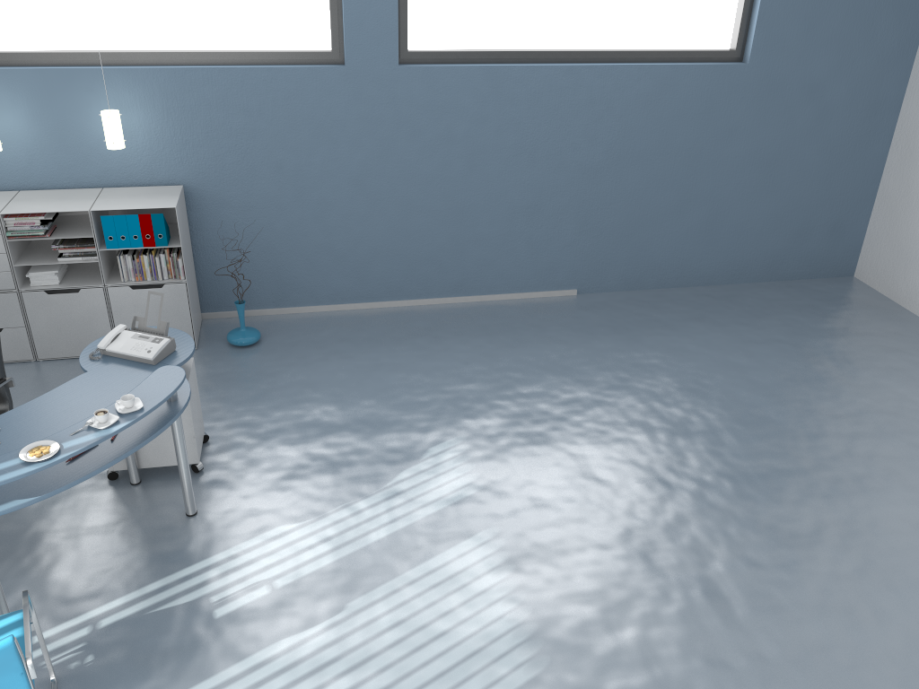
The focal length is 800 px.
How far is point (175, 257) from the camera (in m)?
5.894
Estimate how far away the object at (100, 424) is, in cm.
366.3
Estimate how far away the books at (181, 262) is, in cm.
591.6
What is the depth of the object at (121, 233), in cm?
570.7
